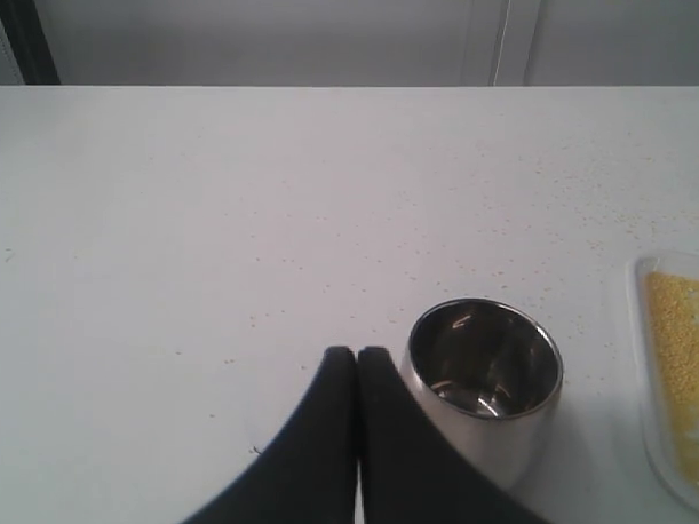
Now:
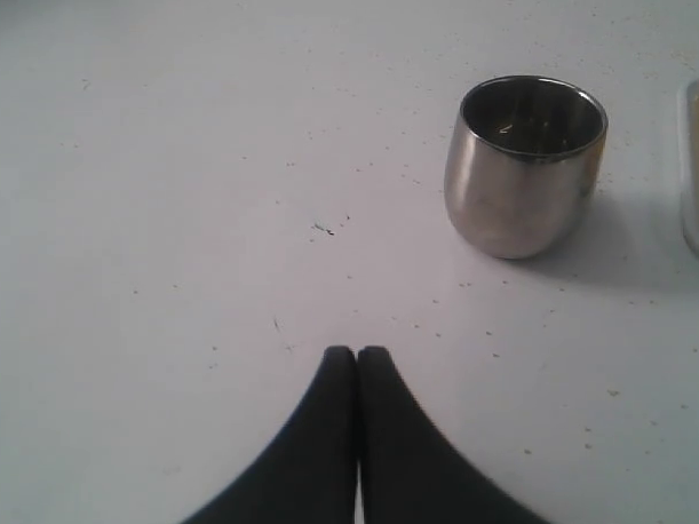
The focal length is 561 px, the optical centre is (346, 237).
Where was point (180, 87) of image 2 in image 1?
[117, 258]
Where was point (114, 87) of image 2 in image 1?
[45, 259]
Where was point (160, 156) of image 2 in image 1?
[88, 354]
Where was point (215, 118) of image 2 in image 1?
[153, 300]
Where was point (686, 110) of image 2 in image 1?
[636, 294]
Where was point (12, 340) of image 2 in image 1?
out of view
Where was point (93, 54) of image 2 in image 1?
[25, 215]
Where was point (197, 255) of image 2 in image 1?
[120, 500]
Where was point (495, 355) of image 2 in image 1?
out of view
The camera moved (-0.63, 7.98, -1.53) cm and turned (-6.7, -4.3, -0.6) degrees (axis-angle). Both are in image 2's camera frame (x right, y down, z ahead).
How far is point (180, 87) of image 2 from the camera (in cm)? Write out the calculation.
Match in image 1: (117, 258)
Lens distortion: small
Corrected for the turn = (117, 258) rotated by (6.7, 4.3, 0.6) degrees = (164, 190)
Parallax in y = 190 - 87 = 103 px
Pixels from centre = 190 - 237 = -47 px
Depth = (focal length * move down - pixels from centre * move ahead) / parallax = (561 * 7.98 - (-47) * (-1.53)) / 103 = (4476.78 - 71.91) / 103 = 4404.87 / 103 = 42.8 cm
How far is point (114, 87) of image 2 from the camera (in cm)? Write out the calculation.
Match in image 1: (45, 259)
Lens distortion: small
Corrected for the turn = (45, 259) rotated by (6.7, 4.3, 0.6) degrees = (97, 191)
Parallax in y = 191 - 87 = 104 px
Pixels from centre = 191 - 237 = -46 px
Depth = (focal length * move down - pixels from centre * move ahead) / parallax = (561 * 7.98 - (-46) * (-1.53)) / 104 = (4476.78 - 70.38) / 104 = 4406.4 / 104 = 42.4 cm
